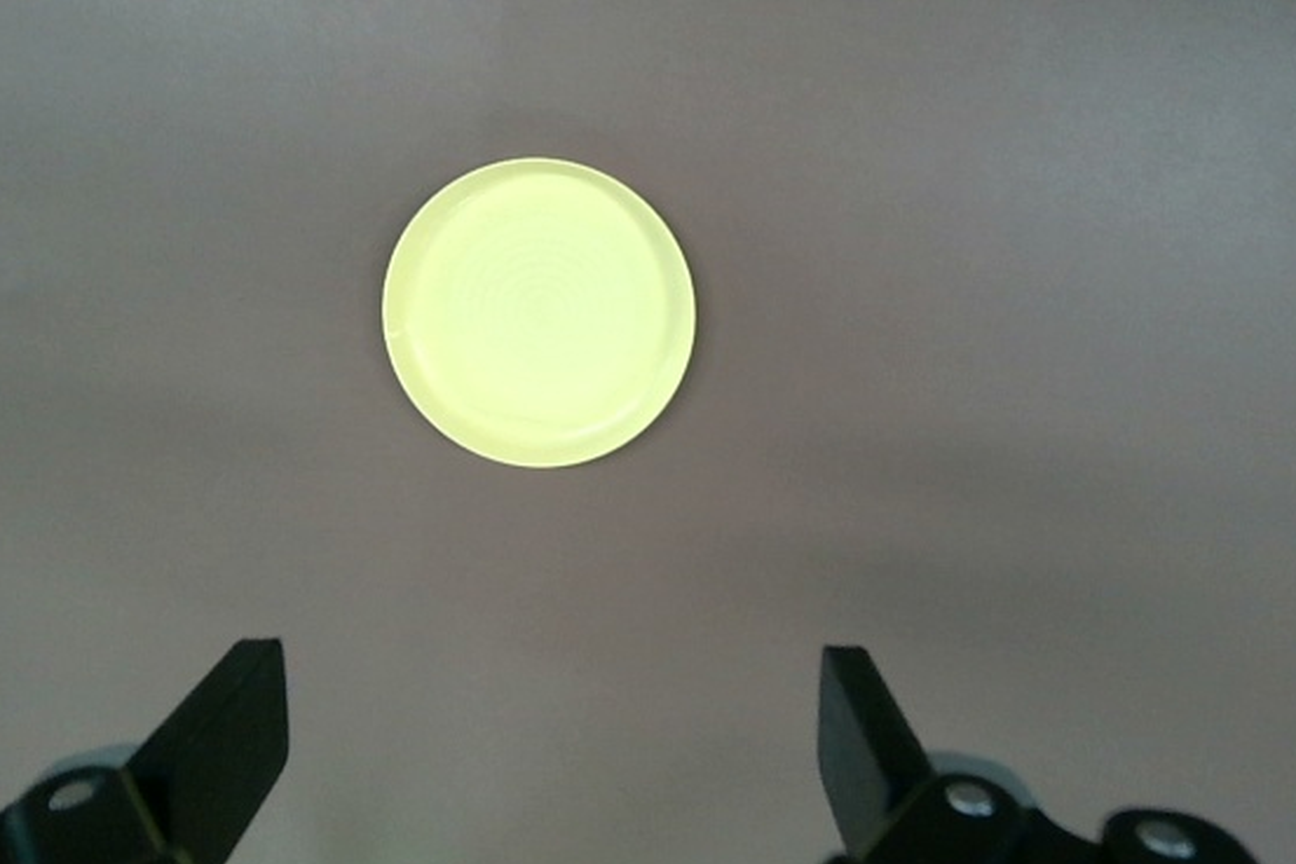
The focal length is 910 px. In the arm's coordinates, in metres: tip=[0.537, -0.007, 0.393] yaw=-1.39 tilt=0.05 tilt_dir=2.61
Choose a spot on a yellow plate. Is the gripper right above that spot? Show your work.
Yellow plate: pixel (535, 293)
Where the gripper would land: (620, 336)
Error right in the picture ≈ -0.051 m
Error up in the picture ≈ 0.028 m
Picture right, in the arm's axes = (cos(yaw), sin(yaw)) = (cos(-1.39), sin(-1.39)) = (0.180, -0.984)
Picture up, in the arm's axes = (-sin(yaw), cos(yaw)) = (0.984, 0.180)
Move = error right × picture right + error up × picture up = -0.051 × (0.180, -0.984) + 0.028 × (0.984, 0.180) = (0.018, 0.055) m
Goal = tip + move = (0.537, -0.007) + (0.018, 0.055) = (0.555, 0.048) m
Distance to move = √(0.018² + 0.055²) = 0.058 m
Lined up (within 0.02 m)? 0.058 ≥ 0.02, so no
